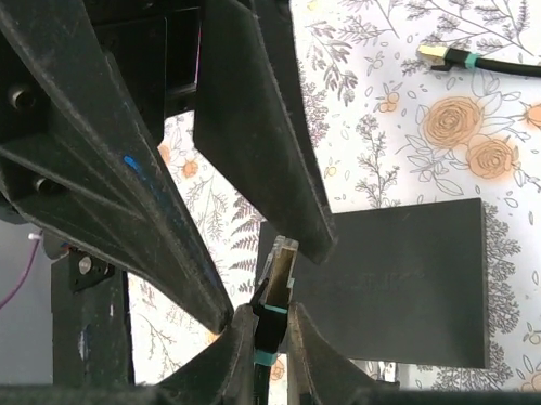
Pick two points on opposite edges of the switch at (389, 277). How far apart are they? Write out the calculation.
Real size ≈ 9.7 cm
Endpoints: (388, 208), (392, 361)
Apparent size = √((392 − 388)² + (361 − 208)²) = 153 px
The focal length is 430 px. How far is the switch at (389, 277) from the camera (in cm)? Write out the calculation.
Distance = focal length × real size ÷ apparent size = 430 × 9.7 ÷ 153 = 27.3 cm
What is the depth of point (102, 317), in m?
0.45
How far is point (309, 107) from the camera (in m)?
0.37
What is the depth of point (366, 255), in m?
0.28
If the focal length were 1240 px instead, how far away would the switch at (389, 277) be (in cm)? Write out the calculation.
Distance = focal length × real size ÷ apparent size = 1240 × 9.7 ÷ 153 = 78.6 cm
